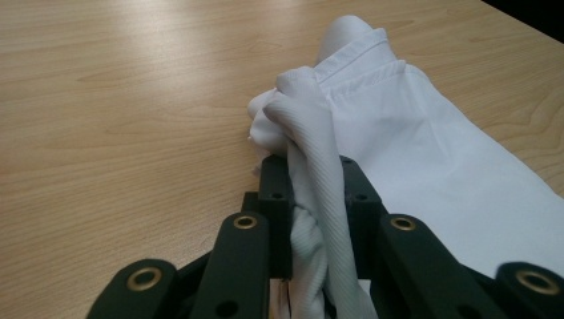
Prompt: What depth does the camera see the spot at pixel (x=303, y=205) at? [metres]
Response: 0.09 metres.

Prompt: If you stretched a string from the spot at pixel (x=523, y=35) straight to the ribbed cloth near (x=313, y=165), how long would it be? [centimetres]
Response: 39 centimetres.

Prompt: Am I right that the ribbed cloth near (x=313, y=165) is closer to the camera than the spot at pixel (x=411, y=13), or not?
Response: Yep.

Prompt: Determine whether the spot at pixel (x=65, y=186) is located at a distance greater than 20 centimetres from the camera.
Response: Nope.

